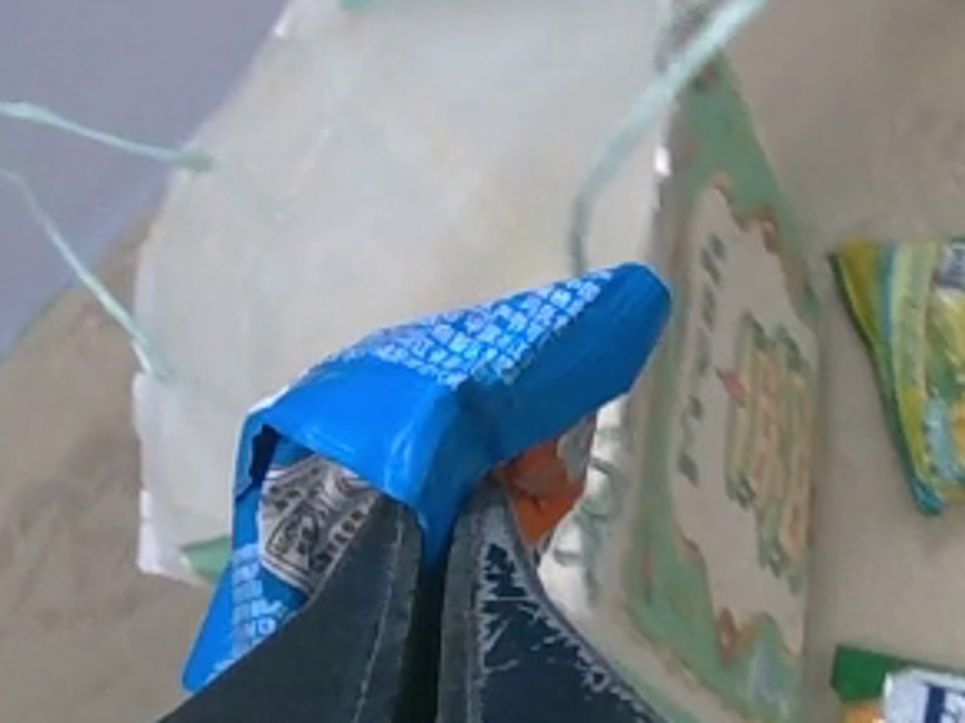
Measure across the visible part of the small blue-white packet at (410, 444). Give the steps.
True size ~ 5.5 cm
Edges: (235, 539), (669, 304)
Size in the image = sqrt((669 - 235)**2 + (539 - 304)**2) = 494 px
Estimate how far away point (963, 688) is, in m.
0.475
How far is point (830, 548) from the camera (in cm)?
53.5
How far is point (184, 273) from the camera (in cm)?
38.3
